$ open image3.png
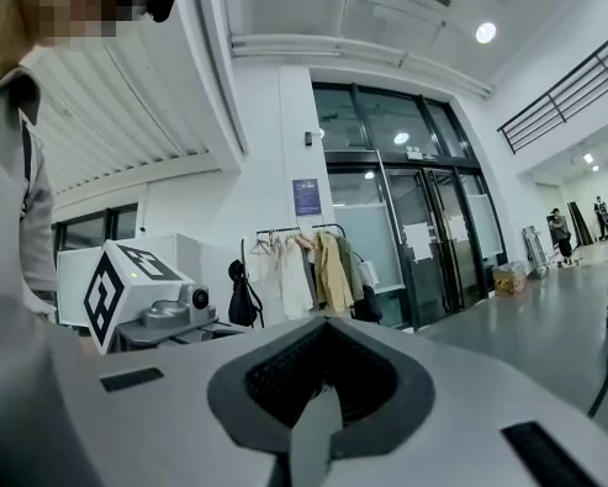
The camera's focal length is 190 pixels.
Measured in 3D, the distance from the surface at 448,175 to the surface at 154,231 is 4.71 m.
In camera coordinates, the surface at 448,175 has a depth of 2.74 m.
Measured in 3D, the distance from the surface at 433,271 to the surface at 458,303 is 0.74 m.
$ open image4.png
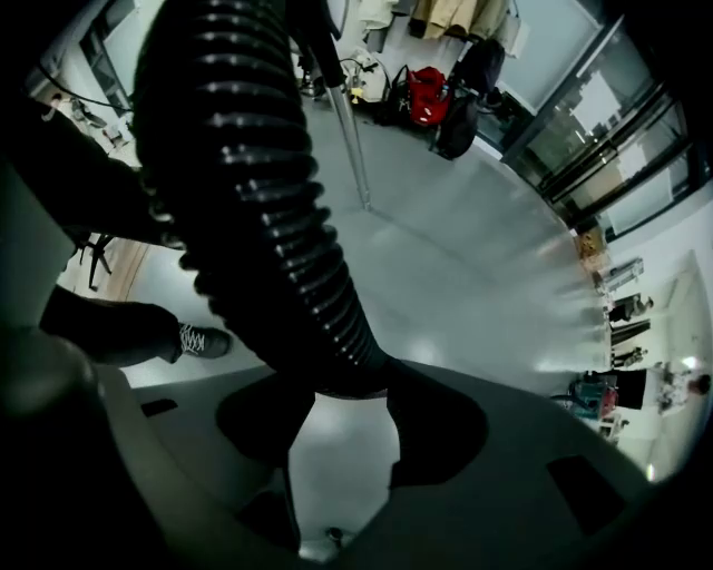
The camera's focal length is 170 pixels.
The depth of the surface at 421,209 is 0.79 m.
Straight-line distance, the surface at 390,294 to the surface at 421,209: 0.49 m.
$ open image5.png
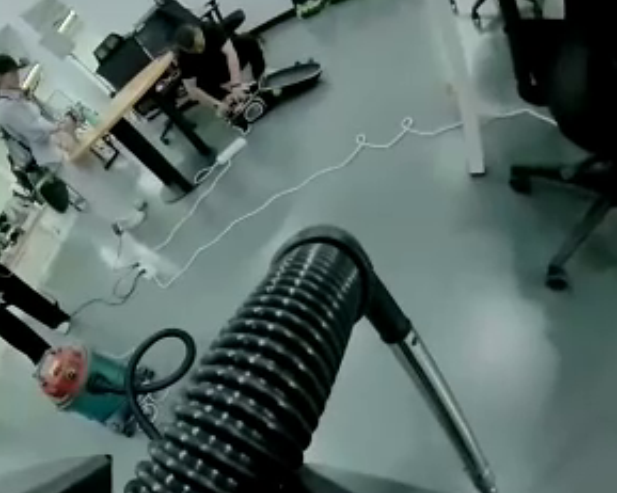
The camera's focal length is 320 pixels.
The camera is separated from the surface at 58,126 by 1.75 m.
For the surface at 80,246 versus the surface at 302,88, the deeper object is the surface at 80,246.
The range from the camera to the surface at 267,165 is 1.96 m.
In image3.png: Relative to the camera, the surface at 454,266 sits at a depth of 2.42 m.
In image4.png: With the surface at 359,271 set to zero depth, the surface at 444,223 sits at 0.16 m.
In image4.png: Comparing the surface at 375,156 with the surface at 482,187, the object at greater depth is the surface at 482,187.
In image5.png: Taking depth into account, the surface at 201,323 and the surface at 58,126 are 1.72 m apart.
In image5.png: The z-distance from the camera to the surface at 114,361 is 1.24 m.
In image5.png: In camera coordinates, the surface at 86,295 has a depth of 2.16 m.
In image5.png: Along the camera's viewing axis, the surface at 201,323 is 1.42 m out.
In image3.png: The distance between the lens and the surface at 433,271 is 2.47 m.
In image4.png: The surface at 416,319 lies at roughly 0.62 m from the camera.
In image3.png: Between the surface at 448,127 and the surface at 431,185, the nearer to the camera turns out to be the surface at 431,185.
